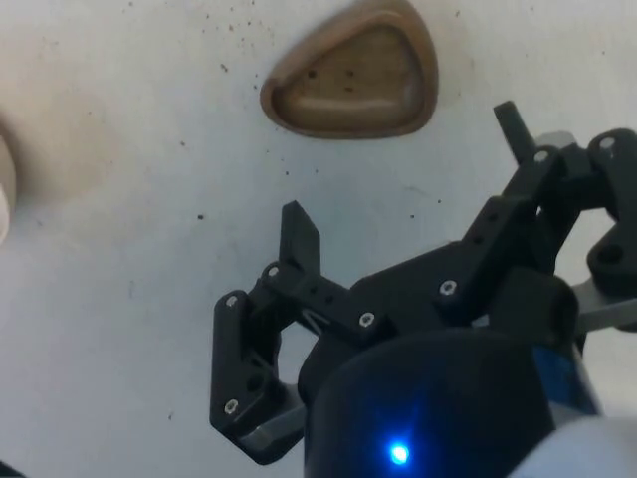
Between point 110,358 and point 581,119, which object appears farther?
point 110,358

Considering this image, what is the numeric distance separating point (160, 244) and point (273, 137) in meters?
0.126

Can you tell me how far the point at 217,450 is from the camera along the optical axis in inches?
25.26

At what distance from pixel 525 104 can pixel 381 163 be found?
0.090 meters

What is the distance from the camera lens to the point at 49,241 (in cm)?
43.7

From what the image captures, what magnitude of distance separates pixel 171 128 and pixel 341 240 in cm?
13.9

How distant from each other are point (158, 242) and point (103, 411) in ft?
0.802

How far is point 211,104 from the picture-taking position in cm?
35.7

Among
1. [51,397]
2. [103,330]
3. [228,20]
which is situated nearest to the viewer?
[228,20]

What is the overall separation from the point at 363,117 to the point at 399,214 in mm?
85

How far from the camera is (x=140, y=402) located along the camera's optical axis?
0.581 m

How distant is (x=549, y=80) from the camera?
0.343 meters

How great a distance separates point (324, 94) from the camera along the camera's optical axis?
34.6 cm

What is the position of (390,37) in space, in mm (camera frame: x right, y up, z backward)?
(37, 111, -319)

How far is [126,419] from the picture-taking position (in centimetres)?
60.1

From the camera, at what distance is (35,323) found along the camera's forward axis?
0.501m

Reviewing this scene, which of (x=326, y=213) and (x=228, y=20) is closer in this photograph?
(x=228, y=20)

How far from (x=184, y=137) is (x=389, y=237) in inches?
6.11

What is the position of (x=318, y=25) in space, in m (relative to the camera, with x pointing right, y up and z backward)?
(-0.001, 0.119, -0.323)

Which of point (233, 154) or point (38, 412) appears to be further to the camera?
point (38, 412)

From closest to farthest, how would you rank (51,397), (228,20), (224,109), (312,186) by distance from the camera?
1. (228,20)
2. (224,109)
3. (312,186)
4. (51,397)

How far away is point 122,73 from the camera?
0.345m

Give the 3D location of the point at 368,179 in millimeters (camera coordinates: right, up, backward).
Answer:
(31, 46, -393)
